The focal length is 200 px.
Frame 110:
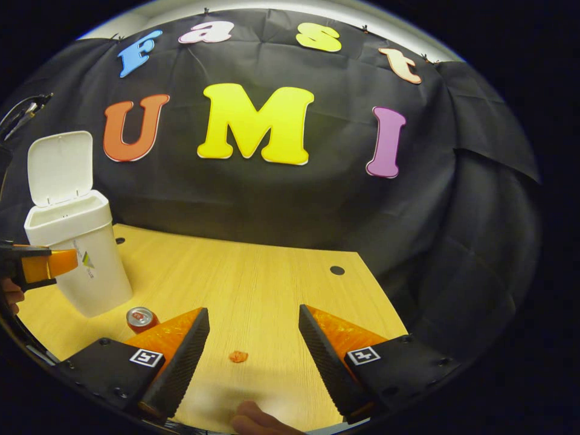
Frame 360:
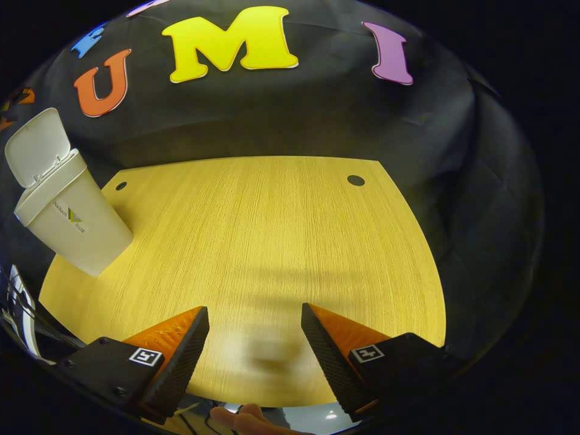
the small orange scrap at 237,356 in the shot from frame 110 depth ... 0.266 m
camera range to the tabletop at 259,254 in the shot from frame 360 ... 0.364 m
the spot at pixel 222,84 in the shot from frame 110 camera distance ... 0.474 m
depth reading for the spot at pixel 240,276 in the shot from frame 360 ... 0.327 m
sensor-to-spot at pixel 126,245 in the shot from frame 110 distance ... 0.501 m
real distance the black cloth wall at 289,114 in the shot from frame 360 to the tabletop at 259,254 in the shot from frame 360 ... 0.439 m
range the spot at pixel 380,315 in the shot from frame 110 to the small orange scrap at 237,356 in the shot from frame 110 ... 0.383 m
